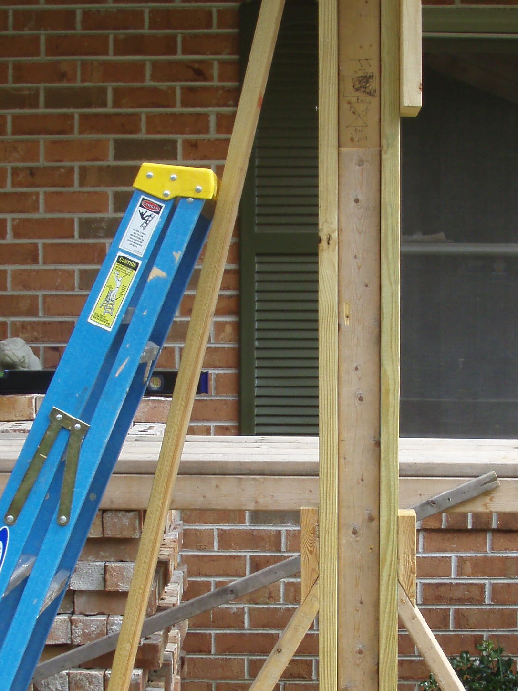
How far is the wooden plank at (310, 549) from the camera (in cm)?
295.7
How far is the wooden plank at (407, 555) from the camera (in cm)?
300.6
